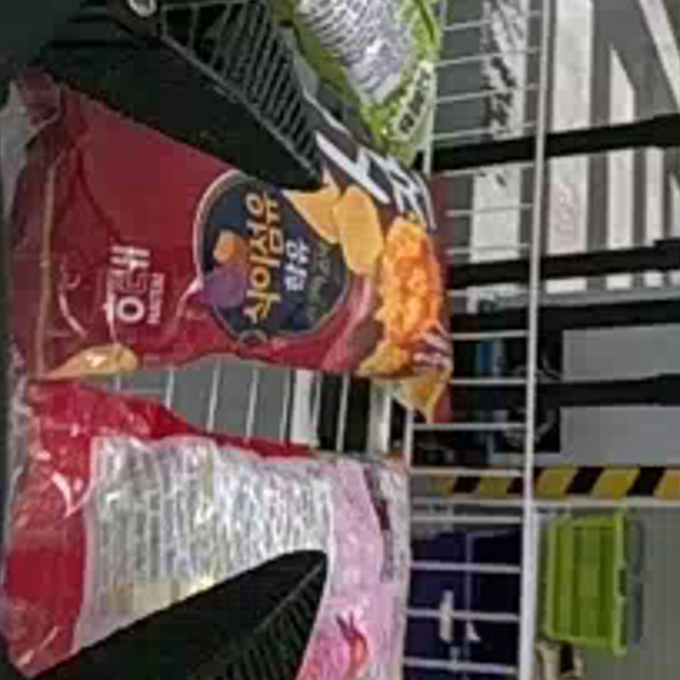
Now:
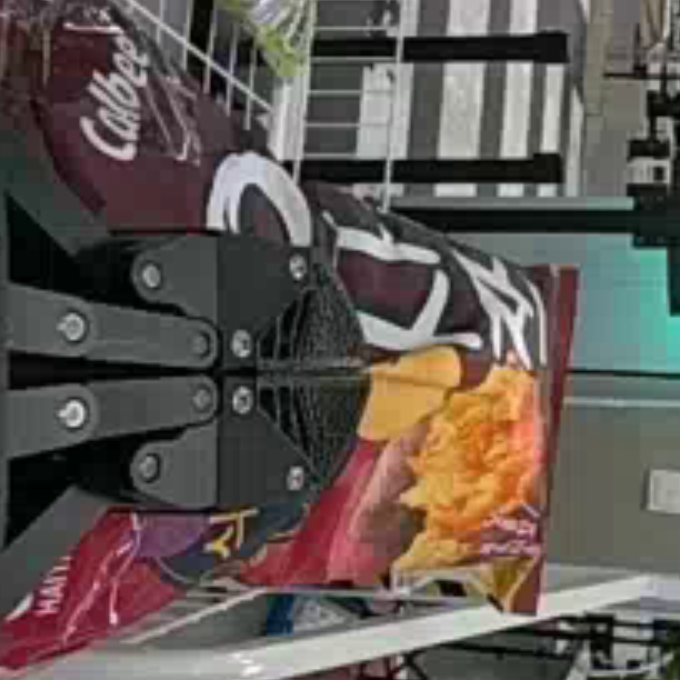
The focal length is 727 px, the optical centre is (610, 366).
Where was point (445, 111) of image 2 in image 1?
[552, 210]
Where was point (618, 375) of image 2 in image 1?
out of view
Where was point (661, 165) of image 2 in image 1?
out of view
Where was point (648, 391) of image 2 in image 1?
out of view
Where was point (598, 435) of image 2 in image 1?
out of view
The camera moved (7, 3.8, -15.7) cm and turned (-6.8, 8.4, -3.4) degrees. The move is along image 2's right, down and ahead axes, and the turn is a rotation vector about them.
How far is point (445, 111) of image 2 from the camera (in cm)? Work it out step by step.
In image 1: (552, 210)
Lens distortion: small
Corrected for the turn = (552, 210) rotated by (6.8, -8.4, 3.4) degrees = (451, 106)
Parallax in x = 451 - 445 = 6 px, too small to triangulate
Depth ~ 333.1 cm
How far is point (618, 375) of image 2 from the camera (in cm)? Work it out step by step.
In image 1: out of view, so can't triangulate
Depth ~ 225.0 cm
